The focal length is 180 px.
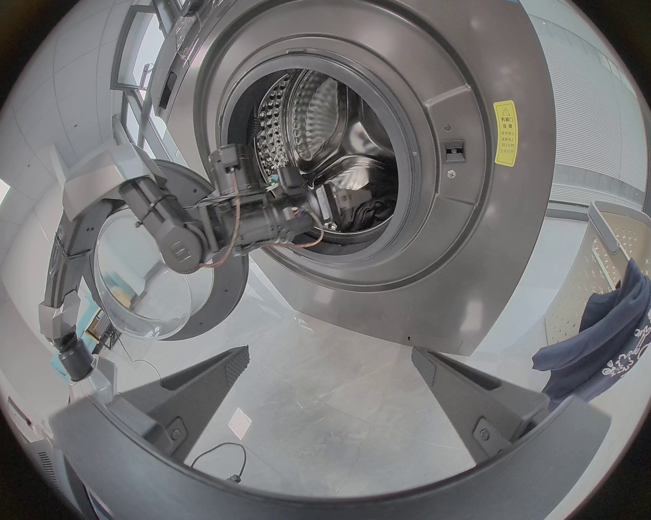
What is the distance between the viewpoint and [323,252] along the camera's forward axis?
1.110ft

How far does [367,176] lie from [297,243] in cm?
28.6

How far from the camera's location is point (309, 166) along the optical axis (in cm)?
54.2

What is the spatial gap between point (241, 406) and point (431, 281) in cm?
66.0

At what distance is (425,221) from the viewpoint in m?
0.183

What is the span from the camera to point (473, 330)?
0.839ft

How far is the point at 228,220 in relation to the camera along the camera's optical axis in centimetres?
19.3

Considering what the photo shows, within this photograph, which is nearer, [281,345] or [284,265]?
[284,265]

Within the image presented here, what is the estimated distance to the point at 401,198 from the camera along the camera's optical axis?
0.580 feet

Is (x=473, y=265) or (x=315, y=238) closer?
(x=473, y=265)

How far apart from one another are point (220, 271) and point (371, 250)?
33.3 cm

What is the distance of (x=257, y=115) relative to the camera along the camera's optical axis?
0.790ft

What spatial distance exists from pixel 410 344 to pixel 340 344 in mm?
210

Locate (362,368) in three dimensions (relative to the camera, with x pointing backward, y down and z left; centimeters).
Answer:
(-43.3, 30.3, -10.0)

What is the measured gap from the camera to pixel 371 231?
312 mm

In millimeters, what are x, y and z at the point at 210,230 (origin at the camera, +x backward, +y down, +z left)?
(-178, -33, 133)

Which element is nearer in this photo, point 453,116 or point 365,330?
point 453,116
